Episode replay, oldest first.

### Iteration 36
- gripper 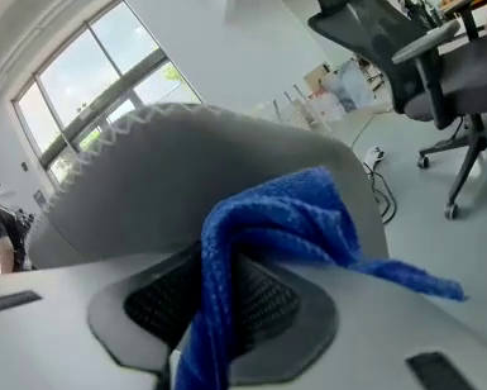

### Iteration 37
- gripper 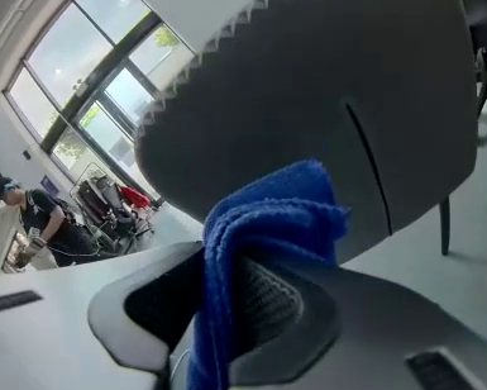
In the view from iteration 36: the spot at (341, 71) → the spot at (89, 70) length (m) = 4.51
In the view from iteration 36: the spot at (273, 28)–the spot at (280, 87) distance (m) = 1.09
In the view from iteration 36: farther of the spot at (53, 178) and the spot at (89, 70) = spot at (53, 178)
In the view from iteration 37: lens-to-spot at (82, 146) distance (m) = 2.77
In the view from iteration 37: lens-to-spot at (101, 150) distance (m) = 2.90
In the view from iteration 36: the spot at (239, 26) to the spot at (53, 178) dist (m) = 4.60
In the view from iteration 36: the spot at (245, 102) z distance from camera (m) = 2.79
